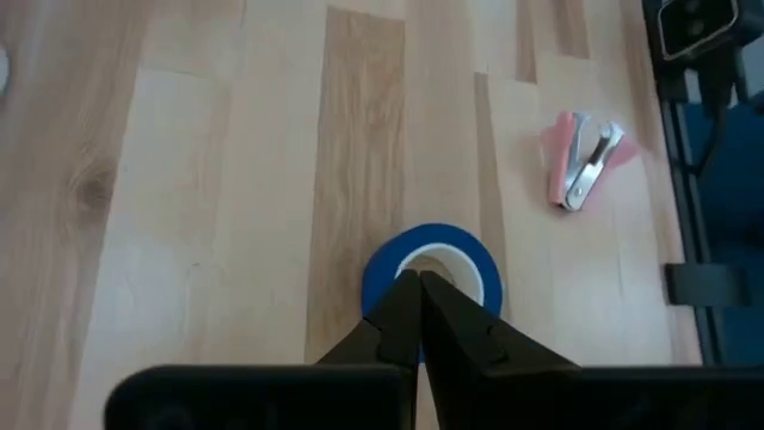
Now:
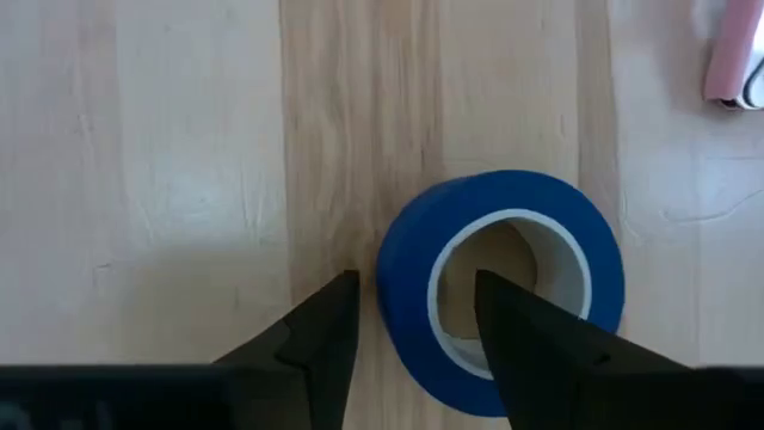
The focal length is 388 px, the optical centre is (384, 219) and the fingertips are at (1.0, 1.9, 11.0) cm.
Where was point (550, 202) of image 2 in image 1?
[461, 242]
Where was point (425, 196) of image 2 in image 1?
[391, 239]
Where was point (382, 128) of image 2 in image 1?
[369, 200]
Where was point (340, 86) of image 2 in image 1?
[348, 176]
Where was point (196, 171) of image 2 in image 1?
[260, 215]
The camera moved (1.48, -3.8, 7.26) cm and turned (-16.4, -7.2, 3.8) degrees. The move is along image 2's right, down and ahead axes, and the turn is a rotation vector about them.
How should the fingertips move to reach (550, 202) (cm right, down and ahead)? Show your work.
In image 1: (461, 242)
Lens distortion: small
With the camera's turn undone = (461, 242) rotated by (16.4, 7.2, -3.8) degrees = (514, 121)
Disparity in y = 121 - 202 = -81 px
Pixels from centre = 121 - 219 = -98 px
Depth = (focal length * move down - pixels from centre * move ahead) / disparity = (388 * (-3.8) - (-98) * 7.26) / (-81) = (-1474.4 - (-711.48)) / (-81) = -762.92 / (-81) = 9.4 cm
Right of the camera = (x - centre x) * depth / focal length = (550 - 384) * 9.4 / 388 = 4.0 cm
Down from the camera = (y - centre y) * depth / focal length = (202 - 219) * 9.4 / 388 = -0.4 cm
From the fingertips = (right, down, depth) - fingertips = (4.0, -0.4, 9.4) - (1.0, 1.9, 11.0) = (3.0, -2.3, -1.6) cm
If I closed now, would that point be between the fingertips? no
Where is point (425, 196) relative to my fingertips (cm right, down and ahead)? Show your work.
In image 1: (391, 239)
Lens distortion: small
With the camera's turn undone = (391, 239) rotated by (16.4, 7.2, -3.8) degrees = (439, 124)
Disparity in y = 124 - 196 = -72 px
Pixels from centre = 124 - 219 = -95 px
Depth = (focal length * move down - pixels from centre * move ahead) / disparity = (388 * (-3.8) - (-95) * 7.26) / (-72) = (-1474.4 - (-689.7)) / (-72) = -784.7 / (-72) = 10.9 cm
Right of the camera = (x - centre x) * depth / focal length = (425 - 384) * 10.9 / 388 = 1.2 cm
Down from the camera = (y - centre y) * depth / focal length = (196 - 219) * 10.9 / 388 = -0.6 cm
From the fingertips = (right, down, depth) - fingertips = (1.2, -0.6, 10.9) - (1.0, 1.9, 11.0) = (0.2, -2.5, -0.1) cm
If I closed now, would that point be between the fingertips? no
